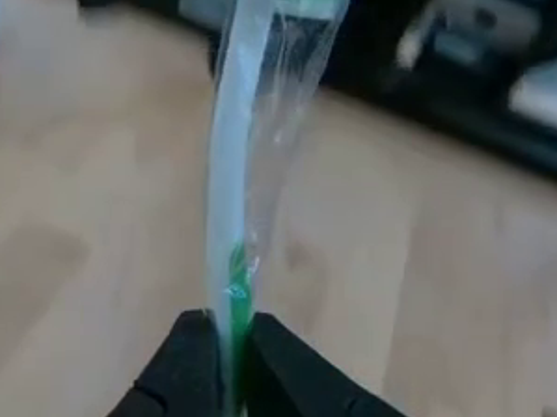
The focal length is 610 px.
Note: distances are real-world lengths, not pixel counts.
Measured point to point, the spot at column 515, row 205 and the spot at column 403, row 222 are 11.9 cm apart.
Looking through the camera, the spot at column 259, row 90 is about 9.1 cm away.
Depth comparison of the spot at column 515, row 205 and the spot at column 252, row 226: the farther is the spot at column 515, row 205.
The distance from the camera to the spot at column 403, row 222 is 46.7 cm.
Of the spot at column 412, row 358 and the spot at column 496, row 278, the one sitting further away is the spot at column 496, row 278.
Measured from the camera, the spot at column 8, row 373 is 27.9 cm away.
